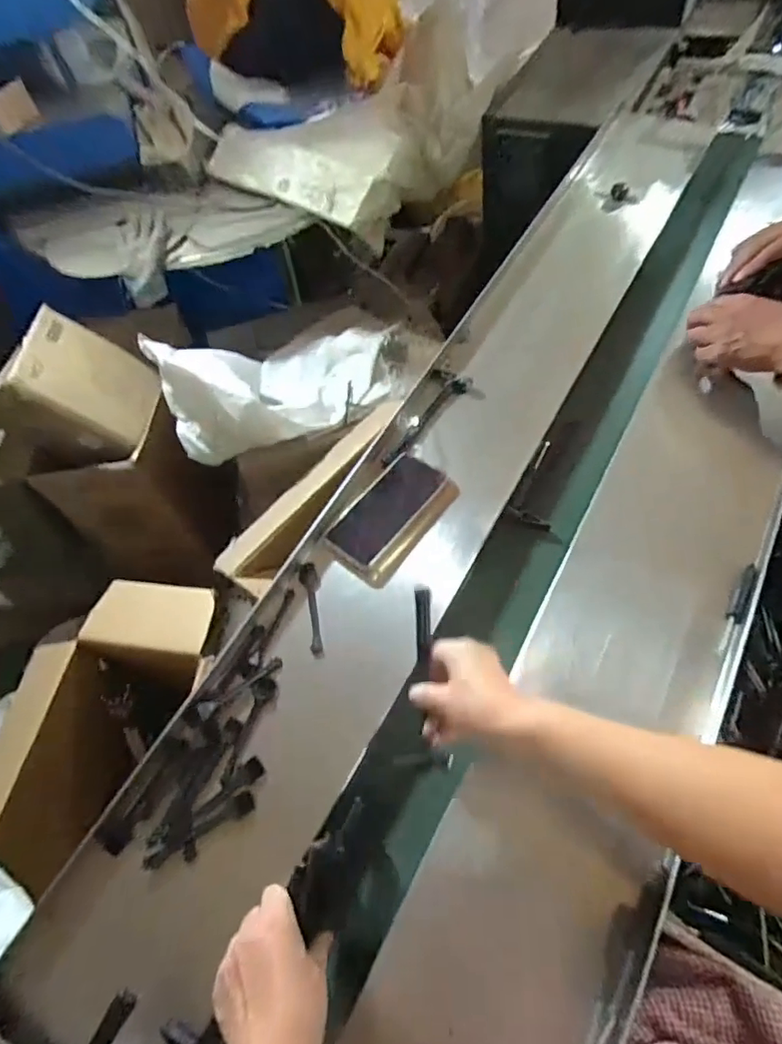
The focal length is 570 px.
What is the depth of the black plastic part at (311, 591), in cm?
64.9
